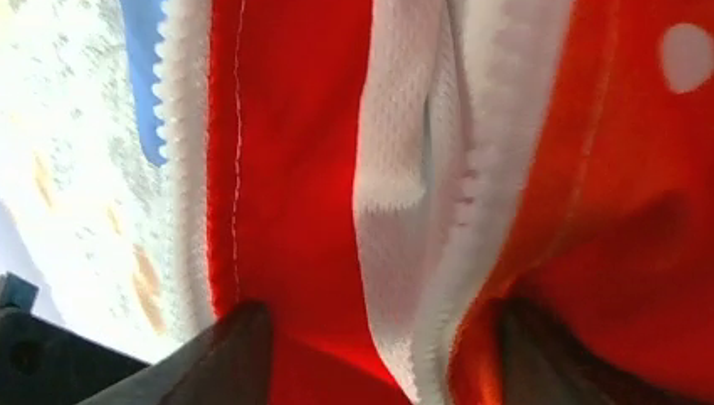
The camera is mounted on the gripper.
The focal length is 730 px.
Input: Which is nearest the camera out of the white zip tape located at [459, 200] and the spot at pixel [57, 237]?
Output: The white zip tape located at [459, 200]
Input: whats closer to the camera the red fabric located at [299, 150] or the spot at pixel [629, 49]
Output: The spot at pixel [629, 49]
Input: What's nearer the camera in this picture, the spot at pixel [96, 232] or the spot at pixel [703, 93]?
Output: The spot at pixel [703, 93]
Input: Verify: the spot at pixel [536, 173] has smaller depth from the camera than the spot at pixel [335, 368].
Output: Yes
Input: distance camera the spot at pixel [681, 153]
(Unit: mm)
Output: 91 millimeters
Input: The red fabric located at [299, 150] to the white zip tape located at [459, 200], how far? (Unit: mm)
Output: 35 millimeters
